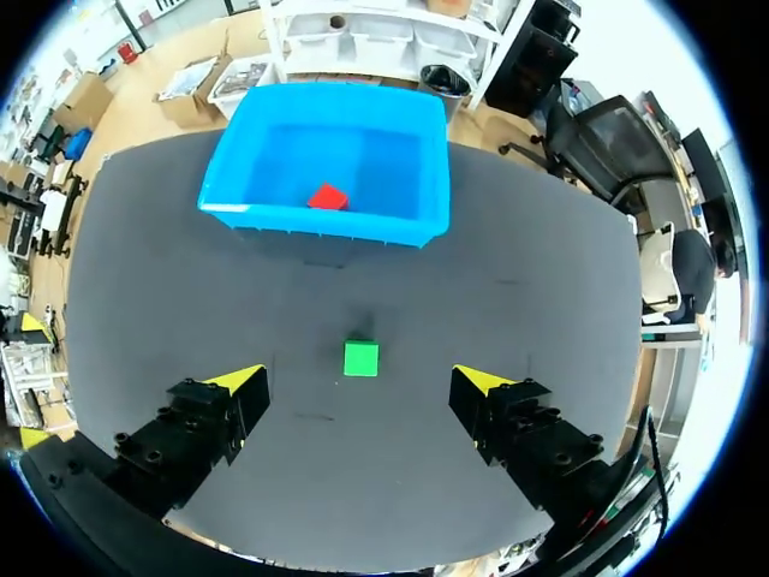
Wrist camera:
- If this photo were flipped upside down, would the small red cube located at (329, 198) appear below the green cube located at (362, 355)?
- yes
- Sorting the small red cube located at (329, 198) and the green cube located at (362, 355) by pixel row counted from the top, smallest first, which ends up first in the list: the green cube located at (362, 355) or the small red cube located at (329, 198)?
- the small red cube
